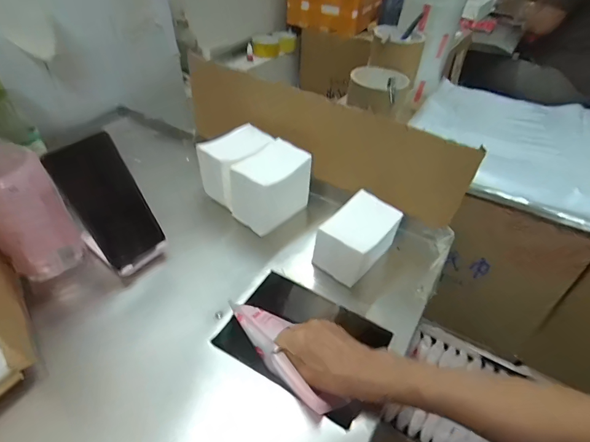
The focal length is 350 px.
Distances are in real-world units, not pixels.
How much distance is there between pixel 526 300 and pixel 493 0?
1629 mm

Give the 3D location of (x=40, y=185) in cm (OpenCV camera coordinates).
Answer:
(-28.6, -4.0, 39.7)

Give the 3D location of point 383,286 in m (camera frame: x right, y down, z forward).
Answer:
(0.133, 0.100, 0.532)

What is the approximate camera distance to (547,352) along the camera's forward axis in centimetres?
66.2

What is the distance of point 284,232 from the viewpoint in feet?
1.813

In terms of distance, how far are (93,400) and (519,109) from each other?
37.36 inches

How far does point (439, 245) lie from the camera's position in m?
0.517

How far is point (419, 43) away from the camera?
0.623m

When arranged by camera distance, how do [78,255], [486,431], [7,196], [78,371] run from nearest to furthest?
[486,431] → [7,196] → [78,255] → [78,371]

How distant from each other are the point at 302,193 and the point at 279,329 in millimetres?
208

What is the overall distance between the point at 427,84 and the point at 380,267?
0.439 meters

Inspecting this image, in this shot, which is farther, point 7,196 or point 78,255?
point 78,255

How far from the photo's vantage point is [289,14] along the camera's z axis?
1.192m

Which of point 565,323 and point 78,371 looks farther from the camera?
point 565,323

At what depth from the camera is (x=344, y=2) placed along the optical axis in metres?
1.071

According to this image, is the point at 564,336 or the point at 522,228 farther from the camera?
the point at 564,336

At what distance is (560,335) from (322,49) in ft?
3.393

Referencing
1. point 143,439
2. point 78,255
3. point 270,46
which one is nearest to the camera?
point 78,255

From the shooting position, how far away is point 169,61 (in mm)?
803

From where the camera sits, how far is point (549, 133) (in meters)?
0.638

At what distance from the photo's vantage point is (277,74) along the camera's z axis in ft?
3.795

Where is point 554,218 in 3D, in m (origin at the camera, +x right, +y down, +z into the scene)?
(0.374, -0.004, 0.508)

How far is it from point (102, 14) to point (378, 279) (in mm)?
694
